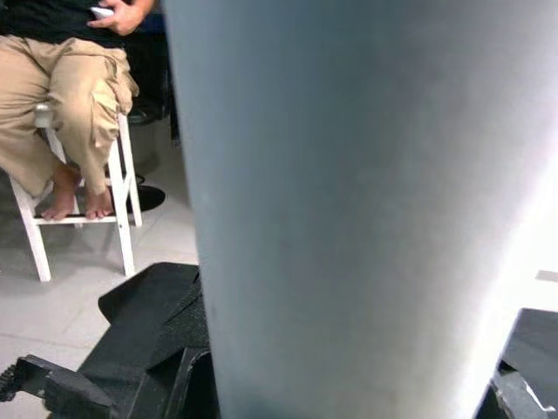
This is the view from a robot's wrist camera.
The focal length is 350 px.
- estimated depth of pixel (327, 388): 2.5 inches.
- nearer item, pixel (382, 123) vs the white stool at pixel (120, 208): Pixel (382, 123).
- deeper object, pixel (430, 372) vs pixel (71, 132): Pixel (71, 132).
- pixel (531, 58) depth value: 1.7 inches.
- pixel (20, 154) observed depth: 42.6 inches.
